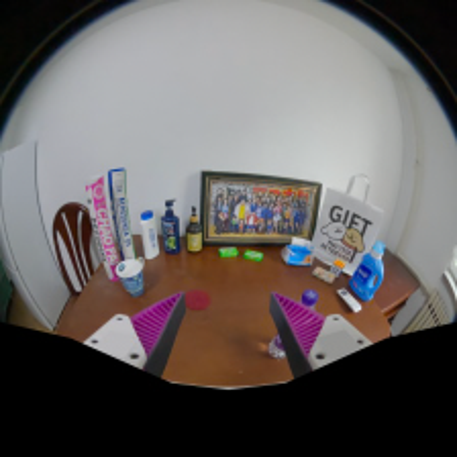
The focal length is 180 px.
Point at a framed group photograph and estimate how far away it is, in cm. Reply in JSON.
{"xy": [260, 207], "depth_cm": 84.0}
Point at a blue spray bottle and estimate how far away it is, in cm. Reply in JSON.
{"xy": [170, 227], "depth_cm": 70.4}
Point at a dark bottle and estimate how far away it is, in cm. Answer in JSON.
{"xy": [194, 229], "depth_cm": 74.0}
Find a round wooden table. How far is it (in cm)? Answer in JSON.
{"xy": [221, 296], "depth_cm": 57.2}
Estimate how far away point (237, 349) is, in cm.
39.2
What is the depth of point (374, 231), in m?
0.559
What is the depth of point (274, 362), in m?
0.355
